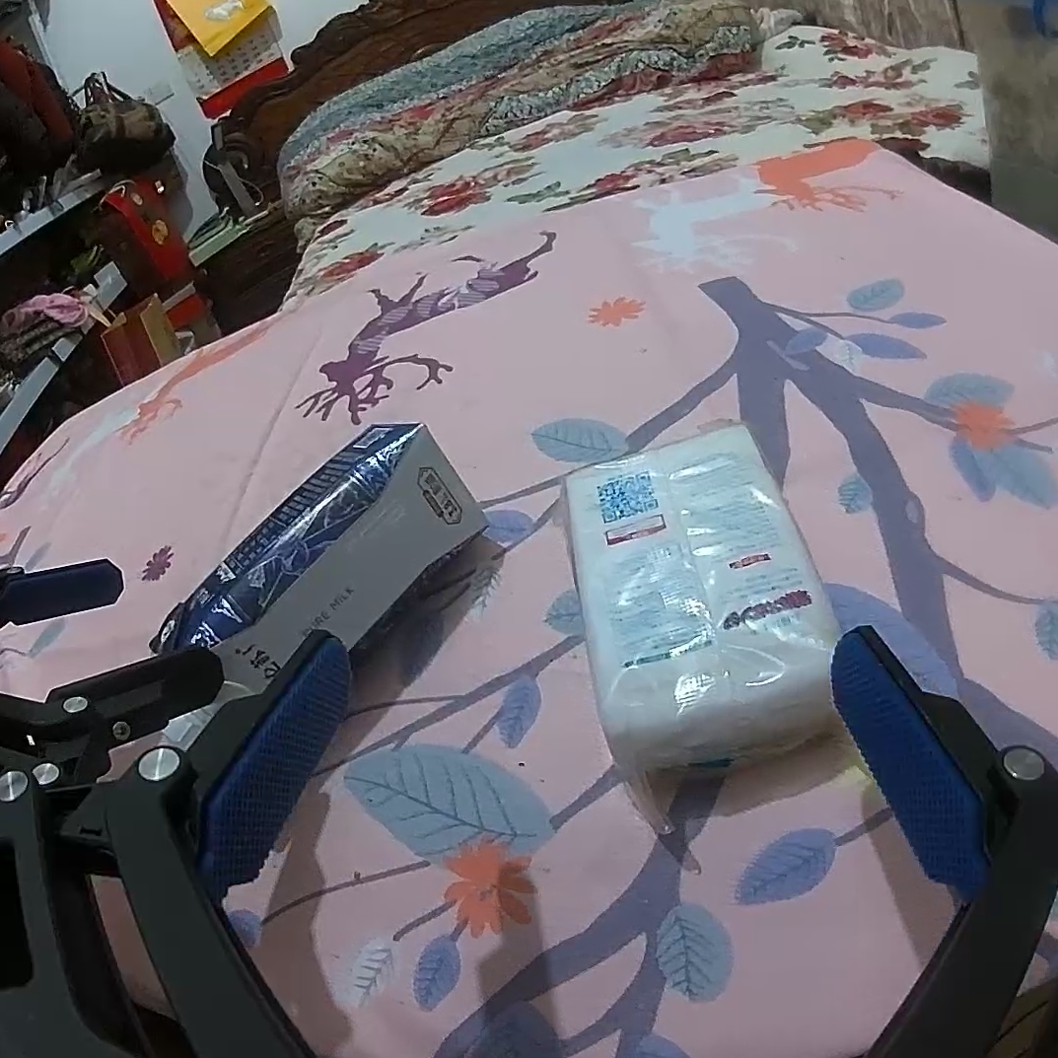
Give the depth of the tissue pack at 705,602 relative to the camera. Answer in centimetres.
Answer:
I'd estimate 14.4 centimetres.
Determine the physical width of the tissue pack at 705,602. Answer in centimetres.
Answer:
About 5.9 centimetres across.
